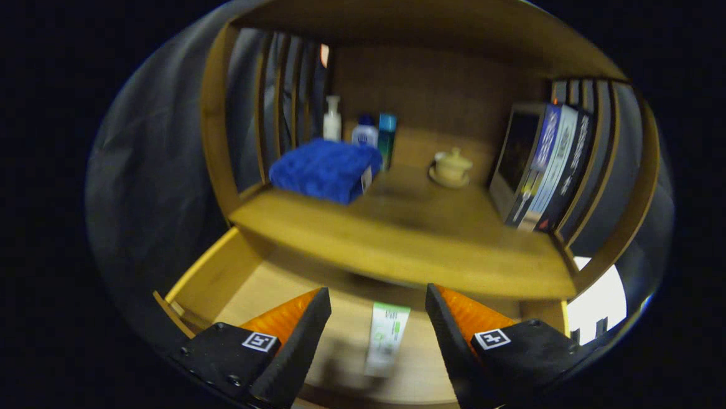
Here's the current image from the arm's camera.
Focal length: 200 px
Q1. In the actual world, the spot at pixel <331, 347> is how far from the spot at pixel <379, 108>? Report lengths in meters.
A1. 0.575 m

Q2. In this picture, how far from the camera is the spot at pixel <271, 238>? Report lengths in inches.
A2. 10.1 in

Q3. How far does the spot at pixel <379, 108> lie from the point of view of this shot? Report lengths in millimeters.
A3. 464 mm

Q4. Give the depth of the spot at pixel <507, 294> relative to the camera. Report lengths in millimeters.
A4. 168 mm

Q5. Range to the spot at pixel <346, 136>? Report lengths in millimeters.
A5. 531 mm

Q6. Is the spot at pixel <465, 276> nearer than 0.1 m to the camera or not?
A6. No

